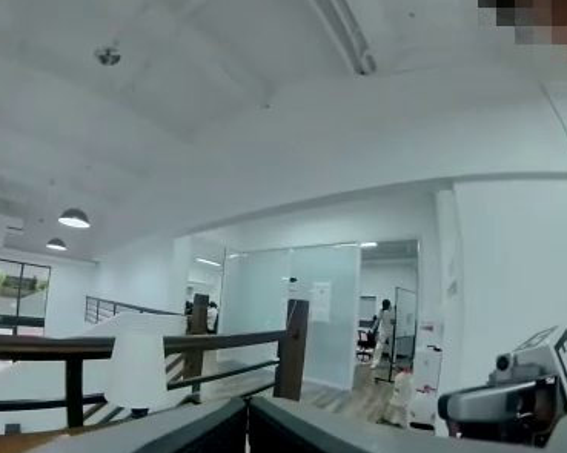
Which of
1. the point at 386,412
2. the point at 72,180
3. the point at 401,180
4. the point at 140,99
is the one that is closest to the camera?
the point at 401,180

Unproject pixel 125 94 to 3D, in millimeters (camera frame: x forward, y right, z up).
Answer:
(2749, -2088, 1977)

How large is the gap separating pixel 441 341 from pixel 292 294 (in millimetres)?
2690

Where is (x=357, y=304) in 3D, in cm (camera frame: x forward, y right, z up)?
(368.9, 126.7, -126.5)

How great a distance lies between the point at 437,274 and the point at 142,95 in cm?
492.5

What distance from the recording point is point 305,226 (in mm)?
4623

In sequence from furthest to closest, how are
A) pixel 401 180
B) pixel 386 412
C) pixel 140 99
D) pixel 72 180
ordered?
pixel 72 180
pixel 140 99
pixel 386 412
pixel 401 180

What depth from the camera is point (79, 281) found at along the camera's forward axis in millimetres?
5600

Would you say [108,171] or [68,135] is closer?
[68,135]

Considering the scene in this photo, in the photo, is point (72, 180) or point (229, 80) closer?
point (229, 80)

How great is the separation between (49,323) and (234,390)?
698.7 cm

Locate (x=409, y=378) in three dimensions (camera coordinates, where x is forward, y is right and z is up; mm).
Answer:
(2637, 1862, -2014)

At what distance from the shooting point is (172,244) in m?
3.910

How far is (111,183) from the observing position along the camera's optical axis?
4.520 m

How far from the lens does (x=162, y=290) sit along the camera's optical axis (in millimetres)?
3724

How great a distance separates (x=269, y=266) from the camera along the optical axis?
15.863 ft

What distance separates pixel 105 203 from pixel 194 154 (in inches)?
134.72

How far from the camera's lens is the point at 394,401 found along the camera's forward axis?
263.3cm

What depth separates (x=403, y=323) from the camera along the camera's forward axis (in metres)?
4.222

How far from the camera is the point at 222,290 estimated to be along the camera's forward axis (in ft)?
15.643

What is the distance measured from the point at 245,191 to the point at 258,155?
0.465m

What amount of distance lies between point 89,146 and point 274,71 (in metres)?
3.415
